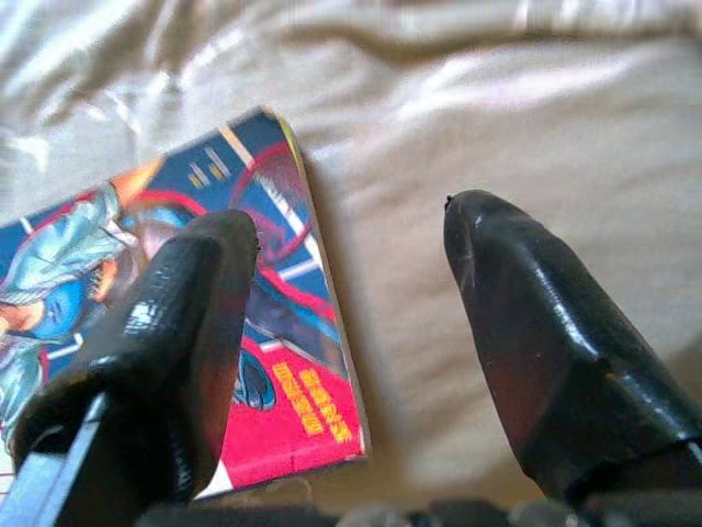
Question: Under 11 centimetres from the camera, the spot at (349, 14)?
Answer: no

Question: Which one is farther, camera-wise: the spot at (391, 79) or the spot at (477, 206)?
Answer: the spot at (391, 79)

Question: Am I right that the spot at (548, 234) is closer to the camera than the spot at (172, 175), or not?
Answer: yes

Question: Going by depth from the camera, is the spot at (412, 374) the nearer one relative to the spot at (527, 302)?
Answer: no

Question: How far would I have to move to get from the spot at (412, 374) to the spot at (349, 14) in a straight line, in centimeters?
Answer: about 19.1 centimetres

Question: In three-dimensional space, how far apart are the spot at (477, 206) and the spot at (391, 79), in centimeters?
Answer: about 14.7 centimetres

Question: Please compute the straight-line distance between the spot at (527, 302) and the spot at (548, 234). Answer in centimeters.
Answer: about 1.4 centimetres

